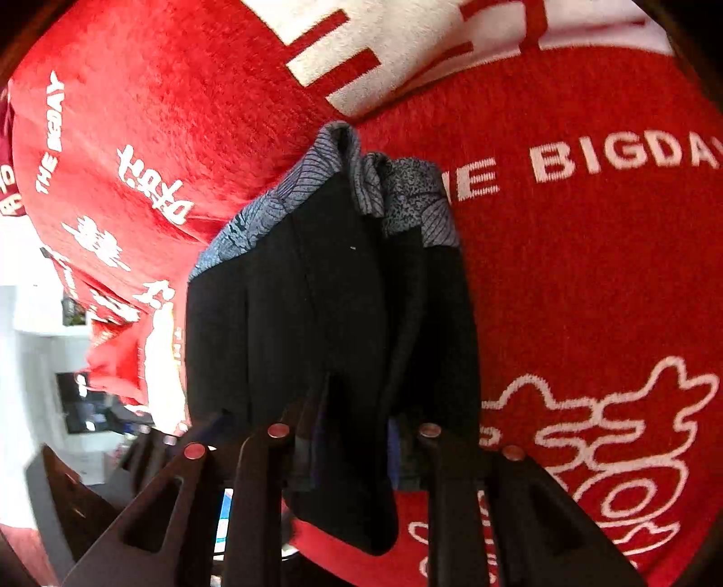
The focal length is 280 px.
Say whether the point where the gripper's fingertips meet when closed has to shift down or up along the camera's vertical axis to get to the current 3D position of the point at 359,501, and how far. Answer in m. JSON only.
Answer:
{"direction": "down", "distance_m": 0.055}

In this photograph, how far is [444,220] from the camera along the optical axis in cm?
13.6

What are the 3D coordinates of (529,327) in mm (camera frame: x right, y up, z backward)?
(94, -12, -129)

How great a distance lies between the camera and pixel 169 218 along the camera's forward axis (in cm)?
33.6

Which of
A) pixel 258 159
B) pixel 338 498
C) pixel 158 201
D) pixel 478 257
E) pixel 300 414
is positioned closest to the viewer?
pixel 300 414

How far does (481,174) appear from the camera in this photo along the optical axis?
0.154 m

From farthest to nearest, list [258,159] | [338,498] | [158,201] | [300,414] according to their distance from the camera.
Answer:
[158,201] > [258,159] > [338,498] > [300,414]

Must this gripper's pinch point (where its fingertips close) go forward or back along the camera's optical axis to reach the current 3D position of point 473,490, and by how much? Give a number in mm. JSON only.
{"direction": "back", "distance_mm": 76}

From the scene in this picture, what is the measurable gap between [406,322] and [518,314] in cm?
6.8

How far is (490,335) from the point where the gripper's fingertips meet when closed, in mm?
79

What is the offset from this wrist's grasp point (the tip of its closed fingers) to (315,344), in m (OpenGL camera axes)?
(-0.021, 0.017, -0.009)

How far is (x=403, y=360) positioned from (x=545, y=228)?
0.110 m

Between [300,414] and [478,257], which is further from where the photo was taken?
[478,257]

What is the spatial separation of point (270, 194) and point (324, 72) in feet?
0.340

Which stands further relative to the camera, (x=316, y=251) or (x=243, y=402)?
(x=243, y=402)

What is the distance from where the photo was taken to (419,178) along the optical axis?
0.454ft

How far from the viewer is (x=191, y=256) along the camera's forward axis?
48.6 cm

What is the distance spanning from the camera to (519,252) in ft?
0.447

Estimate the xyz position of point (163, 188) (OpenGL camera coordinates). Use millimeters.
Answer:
(-250, 154, -278)

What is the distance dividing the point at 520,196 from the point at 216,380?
25.2 centimetres

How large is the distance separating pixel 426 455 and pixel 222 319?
0.183 metres

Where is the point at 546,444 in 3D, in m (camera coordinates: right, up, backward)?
(0.105, -0.076, -0.113)

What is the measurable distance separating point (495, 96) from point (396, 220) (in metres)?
0.143

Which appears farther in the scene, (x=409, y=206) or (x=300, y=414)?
(x=409, y=206)

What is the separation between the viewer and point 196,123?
0.187m

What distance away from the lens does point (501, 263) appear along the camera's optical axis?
0.471 ft

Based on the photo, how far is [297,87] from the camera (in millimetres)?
163
